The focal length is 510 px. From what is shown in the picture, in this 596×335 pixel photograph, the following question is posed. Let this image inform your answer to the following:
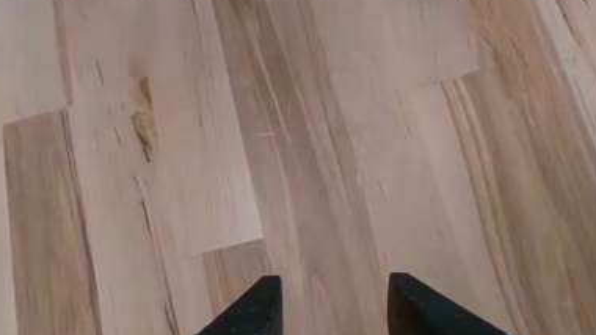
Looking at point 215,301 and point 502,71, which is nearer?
point 215,301

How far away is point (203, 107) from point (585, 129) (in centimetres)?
19.2

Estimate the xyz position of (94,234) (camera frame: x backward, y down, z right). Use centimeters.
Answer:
(-25.8, 3.4, -10.5)

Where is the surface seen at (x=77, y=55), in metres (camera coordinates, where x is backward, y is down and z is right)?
(-0.296, -0.064, -0.127)

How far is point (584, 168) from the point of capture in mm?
242

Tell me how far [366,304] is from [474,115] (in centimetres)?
10.8

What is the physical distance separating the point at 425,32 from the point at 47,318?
24.4 centimetres

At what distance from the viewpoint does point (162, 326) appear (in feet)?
0.78

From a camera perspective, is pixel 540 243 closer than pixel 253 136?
Yes

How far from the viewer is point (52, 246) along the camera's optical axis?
258 mm

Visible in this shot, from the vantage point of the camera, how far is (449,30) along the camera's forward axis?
0.28 meters

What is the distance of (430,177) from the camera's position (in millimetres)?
249

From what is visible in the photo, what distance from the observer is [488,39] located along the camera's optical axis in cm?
27.0

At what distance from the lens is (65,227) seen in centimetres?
26.1

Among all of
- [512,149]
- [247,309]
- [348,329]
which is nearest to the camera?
[247,309]

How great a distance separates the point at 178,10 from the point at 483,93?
0.574 ft

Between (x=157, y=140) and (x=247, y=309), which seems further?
(x=157, y=140)

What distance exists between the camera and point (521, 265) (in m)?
0.23

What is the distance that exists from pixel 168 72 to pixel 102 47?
1.77 inches

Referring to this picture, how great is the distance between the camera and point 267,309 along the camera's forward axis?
8.5 cm

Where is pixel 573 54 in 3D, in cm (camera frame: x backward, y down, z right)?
(-26.2, -5.7, 13.8)

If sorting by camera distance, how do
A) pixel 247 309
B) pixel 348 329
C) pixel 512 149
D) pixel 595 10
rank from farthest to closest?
pixel 595 10 → pixel 512 149 → pixel 348 329 → pixel 247 309

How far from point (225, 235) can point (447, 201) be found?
0.358ft
